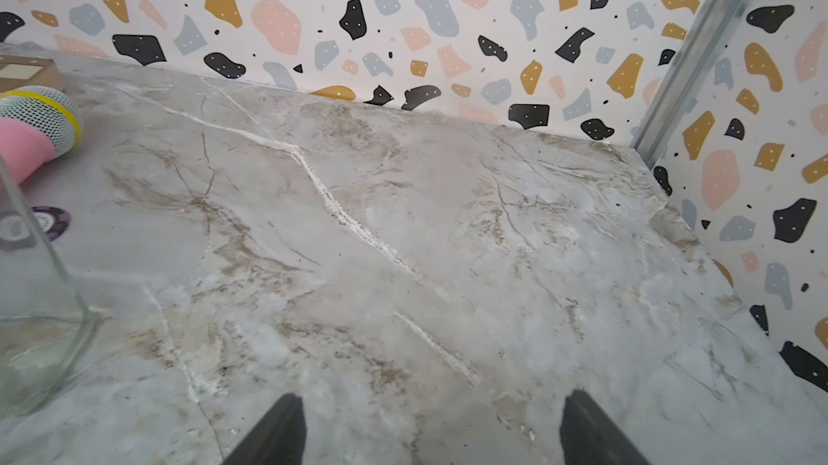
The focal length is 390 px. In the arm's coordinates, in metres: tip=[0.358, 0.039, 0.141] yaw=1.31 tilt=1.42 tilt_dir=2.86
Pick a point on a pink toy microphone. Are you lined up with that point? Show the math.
Pink toy microphone: pixel (34, 128)
Spot straight below the gripper: below the image
Error right in the image: about -0.286 m
Error up in the image: about 0.202 m
Image right, in the arm's axes = (cos(yaw), sin(yaw)) = (cos(1.31), sin(1.31)) = (0.258, 0.966)
Image up, in the arm's axes = (-sin(yaw), cos(yaw)) = (-0.966, 0.258)
Move = error right * image right + error up * image up = -0.286 * (0.258, 0.966) + 0.202 * (-0.966, 0.258) = (-0.269, -0.224) m
Goal = tip + move = (0.358, 0.039) + (-0.269, -0.224) = (0.089, -0.185) m
Length of the move = sqrt((-0.269)^2 + (-0.224)^2) = 0.350 m
Lined up (within 0.02 m)? 0.350 >= 0.02, so no
